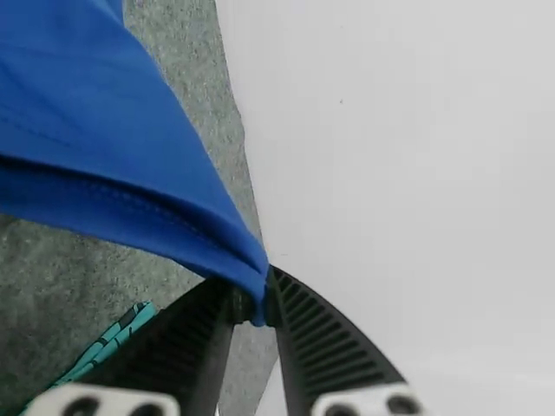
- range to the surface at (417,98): 439 millimeters
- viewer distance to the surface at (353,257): 566 millimeters
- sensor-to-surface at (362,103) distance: 456 millimeters
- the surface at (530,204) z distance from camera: 459 millimeters
